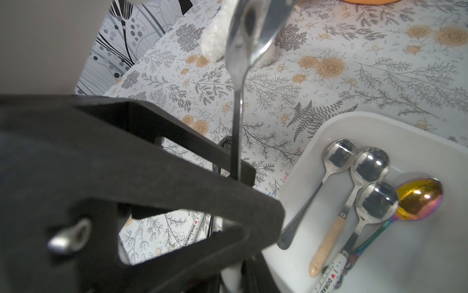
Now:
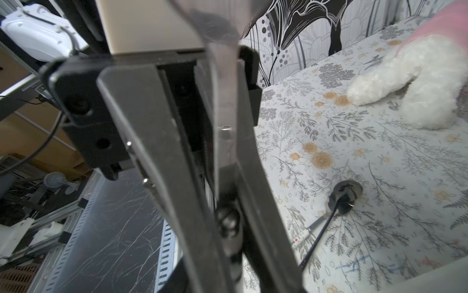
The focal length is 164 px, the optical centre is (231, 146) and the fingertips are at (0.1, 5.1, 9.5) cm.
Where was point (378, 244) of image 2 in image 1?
[257, 182]
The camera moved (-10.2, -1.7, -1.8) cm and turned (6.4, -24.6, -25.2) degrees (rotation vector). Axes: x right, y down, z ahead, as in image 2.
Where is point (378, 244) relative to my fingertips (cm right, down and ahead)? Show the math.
In image 1: (257, 182)
Lens distortion: small
Without the rotation = (257, 182) rotated by (-6.4, 24.6, 25.2) degrees = (312, 235)
Shift in x = 312 − 378 = -66 px
Pixels from centre = 312 − 231 = 81 px
Depth = (focal length × move right − pixels from centre × move ahead) / shift = (164 × (-10.2) − 81 × (-1.8)) / (-66) = (-1672.8 − (-145.8)) / (-66) = -1527 / (-66) = 23.1 cm
Right of the camera ≈ 20.7 cm
Down from the camera ≈ 12.9 cm
From the fingertips = (right, down, depth) − fingertips = (20.7, 12.9, 23.1) − (0.1, 5.1, 9.5) = (20.6, 7.8, 13.6) cm
Between the fingers? no
